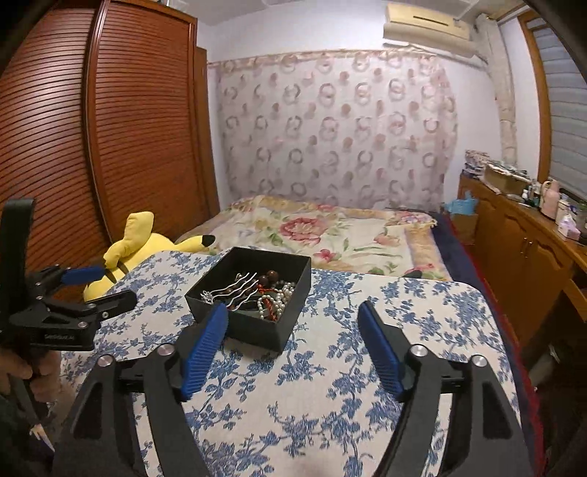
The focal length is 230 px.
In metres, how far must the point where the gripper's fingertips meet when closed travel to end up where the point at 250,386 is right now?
0.142

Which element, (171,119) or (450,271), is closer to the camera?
(450,271)

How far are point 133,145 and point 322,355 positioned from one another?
1090mm

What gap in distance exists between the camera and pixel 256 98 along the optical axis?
1.817 metres

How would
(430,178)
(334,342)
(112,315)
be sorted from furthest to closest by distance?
(430,178) → (334,342) → (112,315)

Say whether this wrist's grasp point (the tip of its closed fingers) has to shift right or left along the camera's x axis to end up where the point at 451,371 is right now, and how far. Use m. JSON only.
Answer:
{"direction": "right", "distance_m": 0.058}

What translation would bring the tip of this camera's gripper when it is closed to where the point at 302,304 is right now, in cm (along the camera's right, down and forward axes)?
(1.2, 4.1, 17.2)

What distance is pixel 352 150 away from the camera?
1.863 meters

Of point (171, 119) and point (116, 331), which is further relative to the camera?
point (171, 119)

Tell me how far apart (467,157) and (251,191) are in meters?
2.230

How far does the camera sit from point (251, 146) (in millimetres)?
2073

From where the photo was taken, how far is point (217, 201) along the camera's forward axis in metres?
2.293

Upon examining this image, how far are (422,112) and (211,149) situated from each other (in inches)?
80.62

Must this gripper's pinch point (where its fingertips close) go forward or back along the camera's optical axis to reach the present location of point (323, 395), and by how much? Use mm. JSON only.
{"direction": "forward", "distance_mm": 63}

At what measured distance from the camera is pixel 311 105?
1.753m

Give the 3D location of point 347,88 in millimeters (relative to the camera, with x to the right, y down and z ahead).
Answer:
(488, -1398, 1594)

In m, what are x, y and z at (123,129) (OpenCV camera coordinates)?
(-0.737, -0.516, 0.677)

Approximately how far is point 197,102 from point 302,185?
128.7 centimetres

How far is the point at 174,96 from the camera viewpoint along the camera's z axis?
0.918 meters

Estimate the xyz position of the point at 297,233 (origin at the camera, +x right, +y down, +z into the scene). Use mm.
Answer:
(28, -70, 1156)

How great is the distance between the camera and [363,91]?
1570mm

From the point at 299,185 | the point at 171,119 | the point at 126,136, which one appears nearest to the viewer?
the point at 126,136

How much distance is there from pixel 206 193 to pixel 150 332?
1.284 m

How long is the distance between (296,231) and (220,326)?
3.553 feet

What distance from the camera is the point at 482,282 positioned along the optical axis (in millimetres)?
681

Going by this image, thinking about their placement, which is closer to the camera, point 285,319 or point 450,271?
point 285,319

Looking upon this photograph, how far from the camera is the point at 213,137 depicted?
203.7 centimetres
